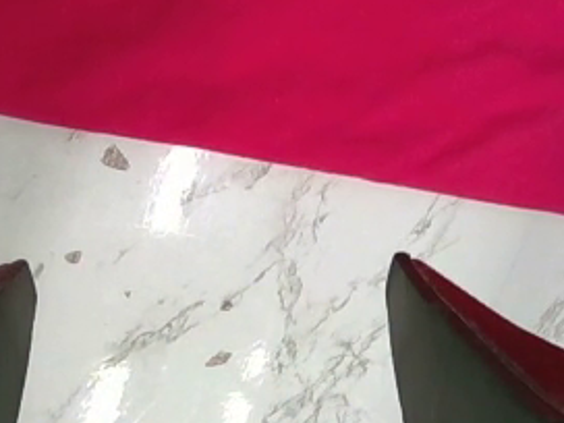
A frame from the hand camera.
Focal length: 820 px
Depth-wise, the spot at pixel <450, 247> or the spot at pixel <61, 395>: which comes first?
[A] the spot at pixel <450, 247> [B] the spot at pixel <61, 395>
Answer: B
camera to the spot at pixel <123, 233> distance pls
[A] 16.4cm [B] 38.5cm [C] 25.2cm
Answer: C
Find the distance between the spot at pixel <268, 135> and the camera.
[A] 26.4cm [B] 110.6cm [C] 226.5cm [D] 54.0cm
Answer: A
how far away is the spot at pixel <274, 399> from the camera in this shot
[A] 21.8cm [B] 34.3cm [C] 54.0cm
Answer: B
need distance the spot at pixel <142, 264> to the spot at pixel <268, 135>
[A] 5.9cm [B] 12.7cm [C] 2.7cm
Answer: A
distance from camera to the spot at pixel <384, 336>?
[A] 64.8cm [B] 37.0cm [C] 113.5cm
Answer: B
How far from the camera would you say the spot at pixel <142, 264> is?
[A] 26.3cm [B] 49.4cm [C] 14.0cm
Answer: A
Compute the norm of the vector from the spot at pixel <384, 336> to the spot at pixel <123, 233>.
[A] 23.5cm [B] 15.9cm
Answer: B
